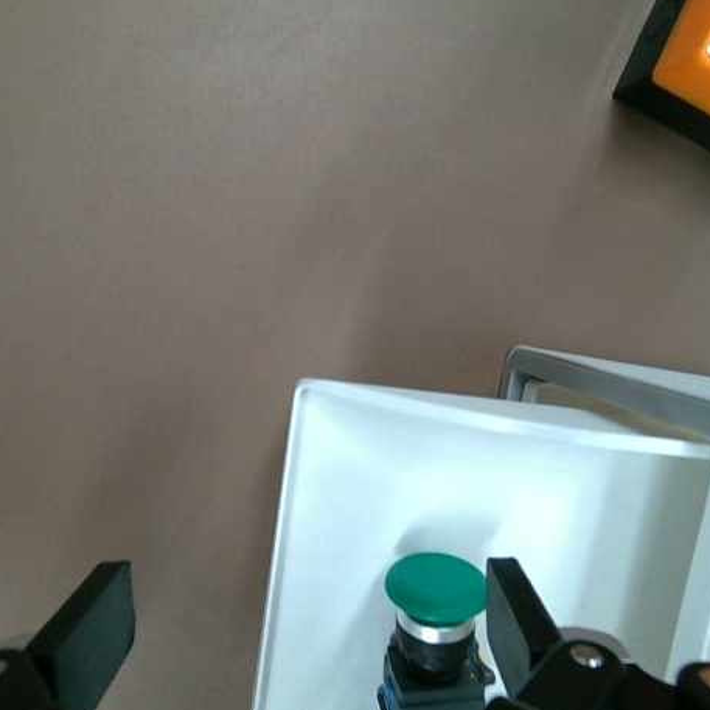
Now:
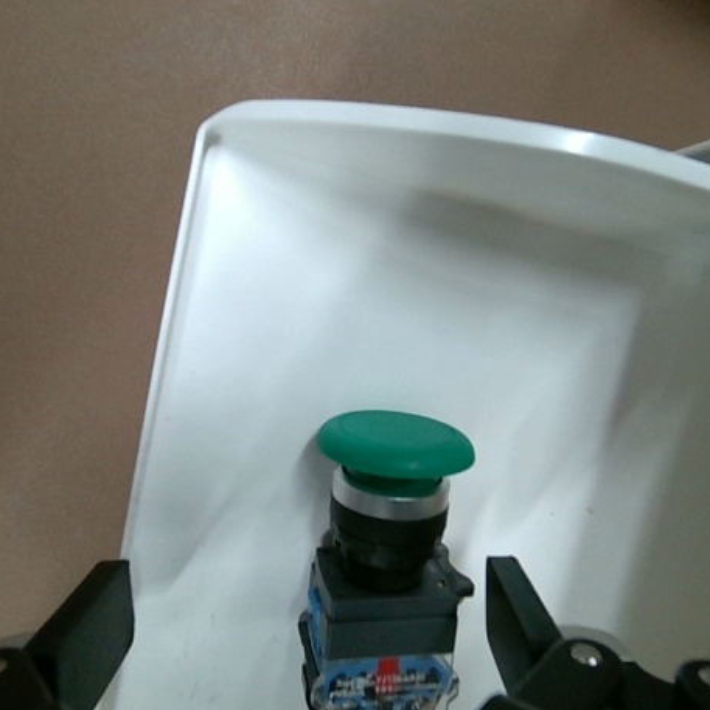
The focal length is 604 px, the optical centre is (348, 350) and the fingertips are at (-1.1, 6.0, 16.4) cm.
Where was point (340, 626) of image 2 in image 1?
[407, 709]
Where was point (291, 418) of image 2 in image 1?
[367, 562]
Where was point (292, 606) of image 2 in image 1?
[372, 682]
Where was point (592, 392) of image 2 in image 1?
[579, 524]
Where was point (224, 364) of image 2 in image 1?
[320, 531]
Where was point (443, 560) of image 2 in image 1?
[474, 655]
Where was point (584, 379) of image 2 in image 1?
[573, 516]
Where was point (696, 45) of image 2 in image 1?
[671, 195]
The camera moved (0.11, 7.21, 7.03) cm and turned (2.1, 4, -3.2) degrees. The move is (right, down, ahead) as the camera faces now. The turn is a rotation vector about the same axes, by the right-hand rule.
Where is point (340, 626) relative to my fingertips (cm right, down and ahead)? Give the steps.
Same point in image 1: (407, 709)
Lens distortion: small
Corrected for the turn = (407, 709) rotated by (-2.1, -4, 3.2) degrees = (344, 740)
Disparity in y = 740 - 626 = 114 px
Pixels from centre = 740 - 350 = 390 px
Depth = (focal length * move down - pixels from centre * move ahead) / disparity = (604 * 7.21 - 390 * 7.03) / 114 = (4354.84 - 2741.7) / 114 = 1613.14 / 114 = 14.2 cm
Right of the camera = (x - centre x) * depth / focal length = (340 - 348) * 14.2 / 604 = -0.2 cm
Down from the camera = (y - centre y) * depth / focal length = (626 - 350) * 14.2 / 604 = 6.5 cm
From the fingertips = (right, down, depth) - fingertips = (-0.2, 6.5, 14.2) - (-1.1, 6.0, 16.4) = (0.9, 0.5, -2.2) cm
Between the fingers? yes
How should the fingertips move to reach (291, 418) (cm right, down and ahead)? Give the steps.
Same point in image 1: (367, 562)
Lens distortion: small
Corrected for the turn = (367, 562) rotated by (-2.1, -4, 3.2) degrees = (312, 587)
Disparity in y = 587 - 418 = 169 px
Pixels from centre = 587 - 350 = 237 px
Depth = (focal length * move down - pixels from centre * move ahead) / disparity = (604 * 7.21 - 237 * 7.03) / 169 = (4354.84 - 1666.11) / 169 = 2688.73 / 169 = 15.9 cm
Right of the camera = (x - centre x) * depth / focal length = (291 - 348) * 15.9 / 604 = -1.5 cm
Down from the camera = (y - centre y) * depth / focal length = (418 - 350) * 15.9 / 604 = 1.8 cm
From the fingertips = (right, down, depth) - fingertips = (-1.5, 1.8, 15.9) - (-1.1, 6.0, 16.4) = (-0.4, -4.2, -0.5) cm
Between the fingers? no
